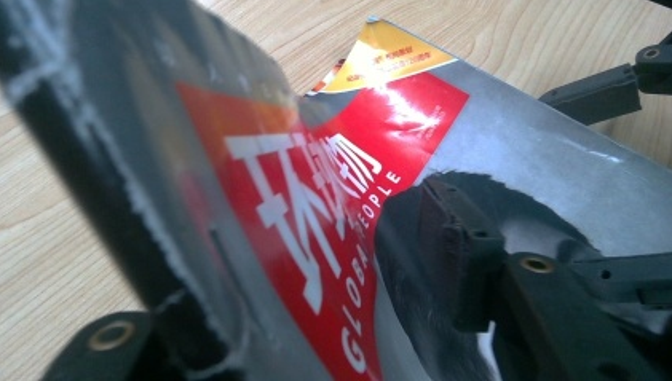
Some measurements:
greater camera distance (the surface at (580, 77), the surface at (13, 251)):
the surface at (580, 77)
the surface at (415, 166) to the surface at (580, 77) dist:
5.2 in
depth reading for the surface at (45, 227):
5.4 in
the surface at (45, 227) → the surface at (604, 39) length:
12.8 in
